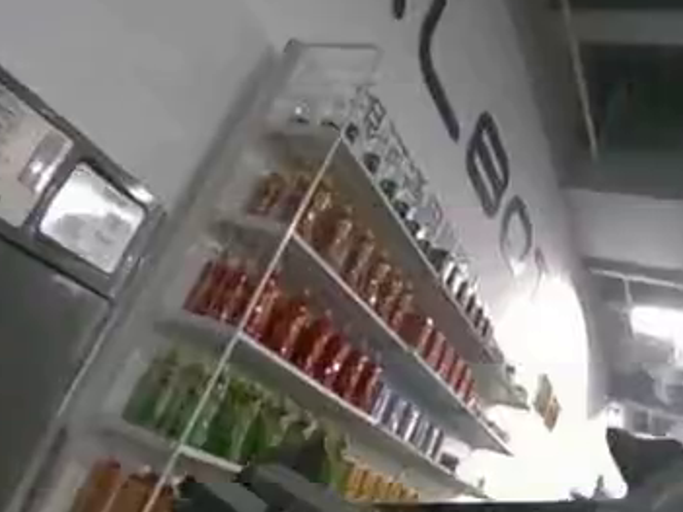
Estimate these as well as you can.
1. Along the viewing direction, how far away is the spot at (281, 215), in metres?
1.951 metres
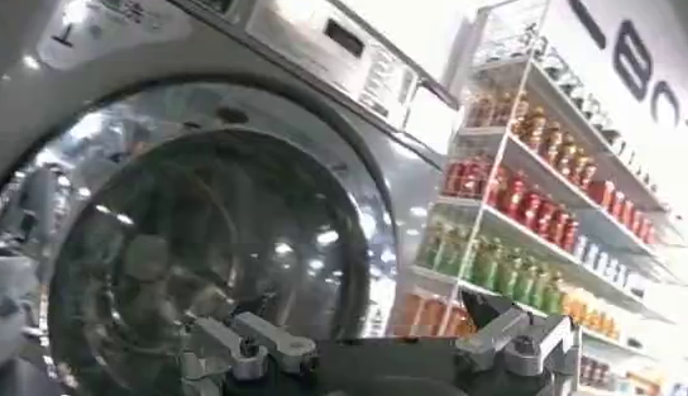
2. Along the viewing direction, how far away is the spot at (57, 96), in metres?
0.432 metres
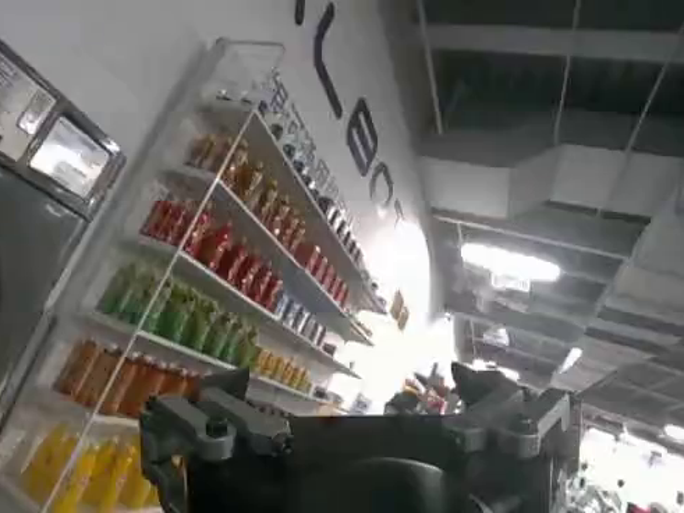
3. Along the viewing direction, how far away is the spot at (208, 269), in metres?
1.909 metres
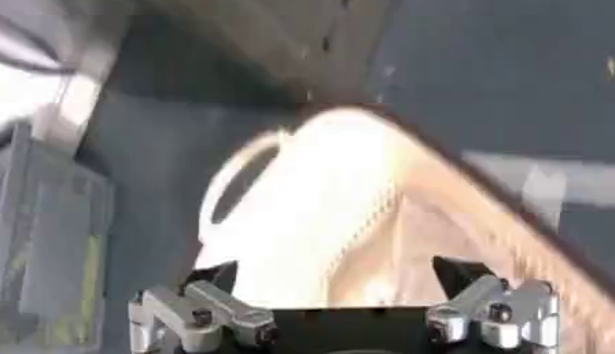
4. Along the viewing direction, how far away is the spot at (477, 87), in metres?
0.541 metres
